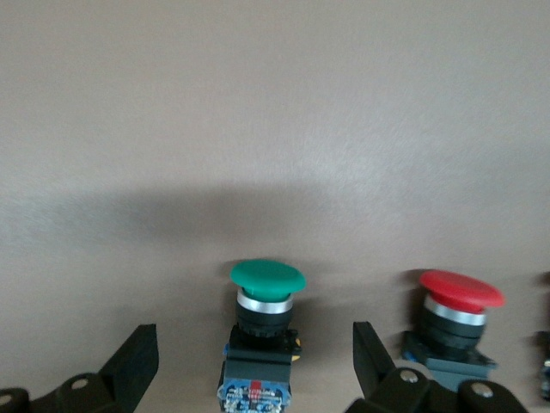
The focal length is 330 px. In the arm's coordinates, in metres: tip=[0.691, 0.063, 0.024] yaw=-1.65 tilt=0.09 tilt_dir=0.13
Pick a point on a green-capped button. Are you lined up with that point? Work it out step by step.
Green-capped button: pixel (267, 277)
Where the gripper would land: (255, 329)
Gap right in the image ≈ 0.007 m
Gap up in the image ≈ 0.026 m
Image right, in the arm's axes = (cos(yaw), sin(yaw)) = (cos(-1.65), sin(-1.65)) = (-0.079, -0.997)
Image up, in the arm's axes = (-sin(yaw), cos(yaw)) = (0.997, -0.079)
Move = gap right · image right + gap up · image up = 0.007 · (-0.079, -0.997) + 0.026 · (0.997, -0.079) = (0.025, -0.009) m
Goal = tip + move = (0.691, 0.063) + (0.025, -0.009) = (0.716, 0.054) m
Distance to move = √(0.025² + (-0.009)²) = 0.027 m
Lined up (within 0.02 m)? 0.027 ≥ 0.02, so no
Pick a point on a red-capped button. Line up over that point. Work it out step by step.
Red-capped button: pixel (460, 292)
Where the gripper would land: (255, 329)
Gap right in the image ≈ 0.100 m
Gap up in the image ≈ 0.018 m
Image right, in the arm's axes = (cos(yaw), sin(yaw)) = (cos(-1.65), sin(-1.65)) = (-0.079, -0.997)
Image up, in the arm's axes = (-sin(yaw), cos(yaw)) = (0.997, -0.079)
Move = gap right · image right + gap up · image up = 0.100 · (-0.079, -0.997) + 0.018 · (0.997, -0.079) = (0.010, -0.101) m
Goal = tip + move = (0.691, 0.063) + (0.010, -0.101) = (0.701, -0.038) m
Distance to move = √(0.010² + (-0.101)²) = 0.101 m
Already lined up (within 0.02 m)? 0.101 ≥ 0.02, so no
